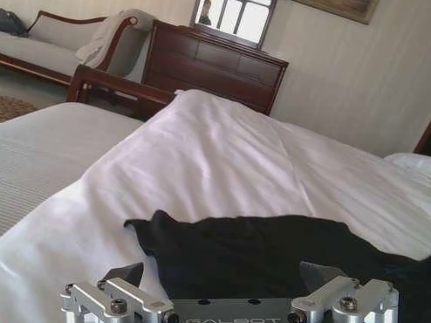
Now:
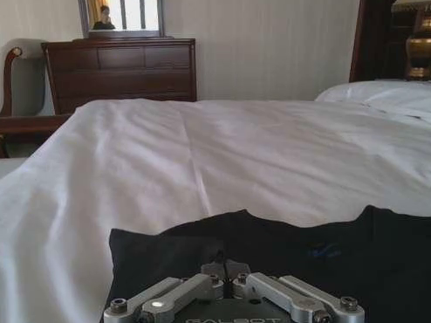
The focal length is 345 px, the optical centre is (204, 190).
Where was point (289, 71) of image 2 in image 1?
[360, 121]
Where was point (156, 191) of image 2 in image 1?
[270, 186]
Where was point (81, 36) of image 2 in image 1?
[187, 24]
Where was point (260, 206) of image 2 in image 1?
[349, 226]
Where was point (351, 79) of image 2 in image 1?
[416, 150]
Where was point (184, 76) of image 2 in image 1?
[266, 92]
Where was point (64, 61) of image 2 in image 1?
[166, 41]
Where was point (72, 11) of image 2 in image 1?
[188, 0]
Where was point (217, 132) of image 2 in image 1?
[307, 156]
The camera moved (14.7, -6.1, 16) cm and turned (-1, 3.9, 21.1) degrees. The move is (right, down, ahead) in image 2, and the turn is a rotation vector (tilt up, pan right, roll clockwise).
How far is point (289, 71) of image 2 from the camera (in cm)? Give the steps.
Match in image 1: (360, 121)
Lens distortion: small
Without the rotation = (360, 121) rotated by (1, -3.9, -21.1) degrees = (298, 70)
Shift in x = 298 - 289 = 9 px, too small to triangulate
Depth by eye ≈ 333.2 cm
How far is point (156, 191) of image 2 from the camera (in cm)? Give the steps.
Match in image 1: (270, 186)
Lens distortion: small
Without the rotation = (270, 186) rotated by (1, -3.9, -21.1) degrees = (240, 161)
Shift in x = 240 - 156 = 84 px
Pixels from centre = 240 - 204 = 36 px
Depth = (focal length · move right - pixels from centre · move ahead) / shift = (345 · 14.7 - 36 · 16) / 84 = (5071.5 - 576) / 84 = 4495.5 / 84 = 53.5 cm
